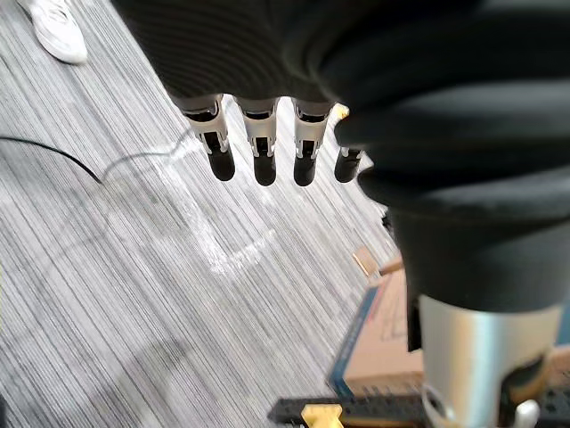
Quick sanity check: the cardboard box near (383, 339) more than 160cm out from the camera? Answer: no
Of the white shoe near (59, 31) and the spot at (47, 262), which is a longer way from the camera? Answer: white shoe near (59, 31)
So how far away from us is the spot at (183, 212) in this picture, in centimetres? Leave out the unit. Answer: 71.0
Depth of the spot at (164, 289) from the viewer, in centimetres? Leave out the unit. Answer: 59.0
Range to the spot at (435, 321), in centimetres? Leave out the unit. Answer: 6.4
